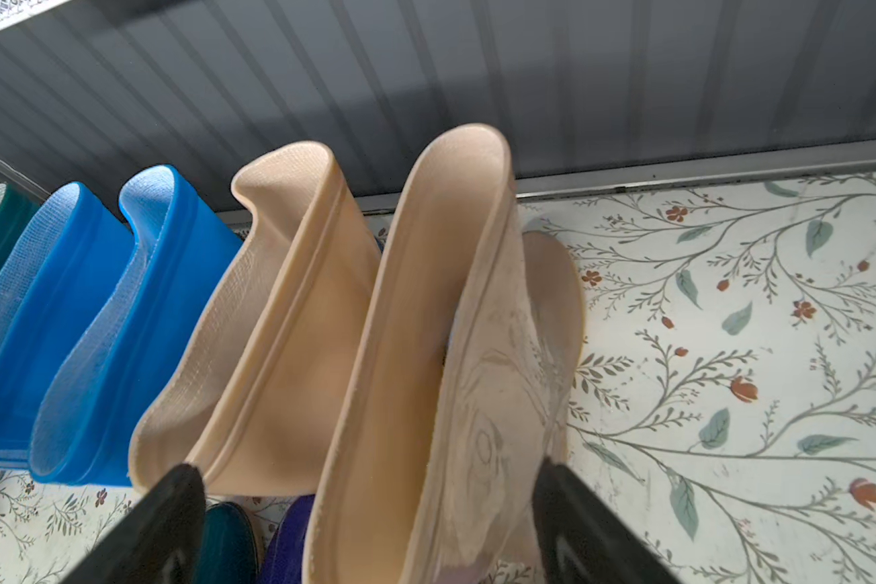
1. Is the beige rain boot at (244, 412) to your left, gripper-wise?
yes
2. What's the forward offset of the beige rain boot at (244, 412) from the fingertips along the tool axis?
approx. 6.7 cm
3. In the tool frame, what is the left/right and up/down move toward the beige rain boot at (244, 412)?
left by 5.2 cm, down by 5.0 cm
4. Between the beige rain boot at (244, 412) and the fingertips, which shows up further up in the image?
the beige rain boot at (244, 412)
